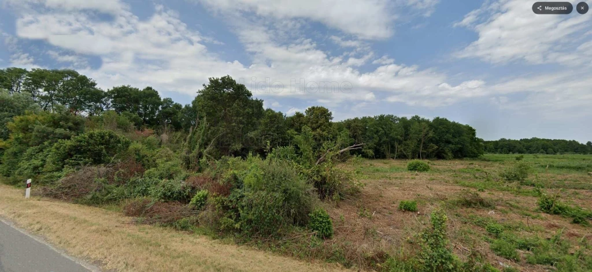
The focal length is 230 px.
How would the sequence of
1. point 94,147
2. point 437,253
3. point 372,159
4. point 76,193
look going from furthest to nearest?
point 372,159 → point 94,147 → point 76,193 → point 437,253

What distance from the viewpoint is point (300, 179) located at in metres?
6.84

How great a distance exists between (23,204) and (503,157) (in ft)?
197

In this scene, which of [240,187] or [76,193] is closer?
[240,187]

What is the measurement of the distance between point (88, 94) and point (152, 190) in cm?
4029

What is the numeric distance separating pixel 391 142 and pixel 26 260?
155 ft

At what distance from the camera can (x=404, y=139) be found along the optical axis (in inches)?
1789

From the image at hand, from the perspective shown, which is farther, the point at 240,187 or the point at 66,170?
the point at 66,170

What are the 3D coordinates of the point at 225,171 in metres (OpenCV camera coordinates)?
(-2.38, 1.19, 7.84)

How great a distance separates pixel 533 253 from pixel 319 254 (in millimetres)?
4727

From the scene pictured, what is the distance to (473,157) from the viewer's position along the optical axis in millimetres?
46625

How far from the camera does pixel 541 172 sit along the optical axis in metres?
20.7

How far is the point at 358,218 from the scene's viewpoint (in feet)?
24.0

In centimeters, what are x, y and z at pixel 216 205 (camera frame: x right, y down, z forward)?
(-215, 188, 631)

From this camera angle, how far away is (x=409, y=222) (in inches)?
275

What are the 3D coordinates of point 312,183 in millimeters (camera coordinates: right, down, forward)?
(616, 1795, 8719)

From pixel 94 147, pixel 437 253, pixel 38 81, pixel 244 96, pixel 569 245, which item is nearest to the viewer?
pixel 437 253

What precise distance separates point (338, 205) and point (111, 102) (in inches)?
1833

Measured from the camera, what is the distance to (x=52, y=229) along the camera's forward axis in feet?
17.5

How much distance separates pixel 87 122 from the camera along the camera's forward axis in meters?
18.9

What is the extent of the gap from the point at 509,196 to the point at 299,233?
11.6 meters

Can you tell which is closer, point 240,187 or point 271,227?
point 271,227

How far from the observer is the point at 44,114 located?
13859 millimetres
